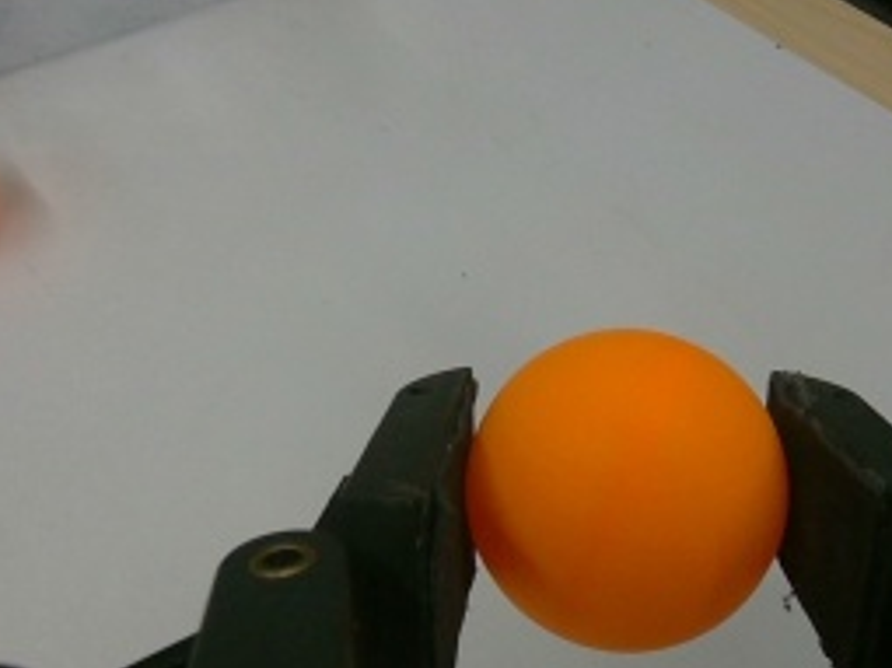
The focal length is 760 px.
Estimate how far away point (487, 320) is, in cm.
23.7
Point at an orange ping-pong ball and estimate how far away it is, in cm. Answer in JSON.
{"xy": [627, 463], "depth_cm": 8.1}
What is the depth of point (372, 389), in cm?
21.8
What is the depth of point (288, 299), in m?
0.234
